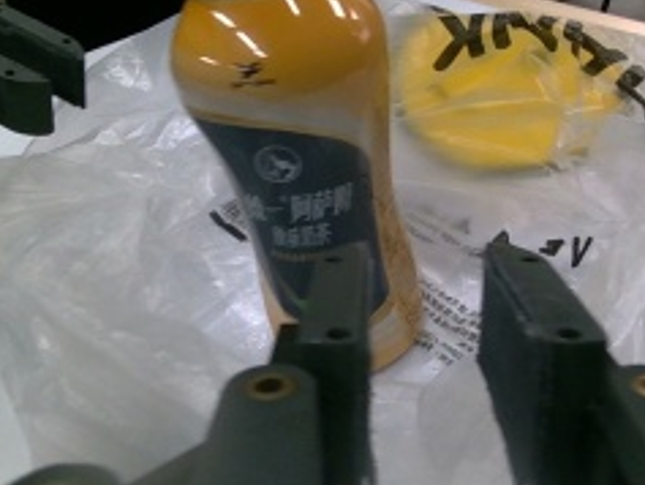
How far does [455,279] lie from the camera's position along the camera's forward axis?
0.24m

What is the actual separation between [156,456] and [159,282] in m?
0.08

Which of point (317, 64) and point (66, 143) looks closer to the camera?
point (317, 64)

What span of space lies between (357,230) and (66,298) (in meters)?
0.15

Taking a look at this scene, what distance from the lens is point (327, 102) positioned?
14.9 cm

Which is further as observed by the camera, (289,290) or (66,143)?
(66,143)

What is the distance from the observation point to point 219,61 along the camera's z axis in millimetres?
144

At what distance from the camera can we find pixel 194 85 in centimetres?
15.0

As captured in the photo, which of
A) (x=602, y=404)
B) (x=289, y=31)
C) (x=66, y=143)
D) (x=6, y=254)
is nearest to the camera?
(x=602, y=404)

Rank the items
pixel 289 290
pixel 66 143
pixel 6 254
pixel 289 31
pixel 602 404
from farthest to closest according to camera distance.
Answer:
pixel 66 143 → pixel 6 254 → pixel 289 290 → pixel 289 31 → pixel 602 404

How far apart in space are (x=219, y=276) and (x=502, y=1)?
1.220ft

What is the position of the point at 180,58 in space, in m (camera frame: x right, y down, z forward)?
(-0.034, -0.045, 0.149)

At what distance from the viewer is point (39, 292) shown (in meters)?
0.28

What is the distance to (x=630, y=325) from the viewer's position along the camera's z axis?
194mm

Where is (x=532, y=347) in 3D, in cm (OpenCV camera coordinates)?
(2.7, 1.4, 7.4)

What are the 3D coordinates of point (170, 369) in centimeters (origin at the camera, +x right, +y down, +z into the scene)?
(-5.8, 4.9, 23.4)

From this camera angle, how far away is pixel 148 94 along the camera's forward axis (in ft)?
1.46

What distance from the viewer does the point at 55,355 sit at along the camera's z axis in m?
0.25

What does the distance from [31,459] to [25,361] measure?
49mm

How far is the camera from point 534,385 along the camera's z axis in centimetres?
7.4

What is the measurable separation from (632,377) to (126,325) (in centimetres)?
22.1

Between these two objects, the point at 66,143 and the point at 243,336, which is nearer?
the point at 243,336

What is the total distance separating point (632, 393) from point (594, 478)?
0.046 feet
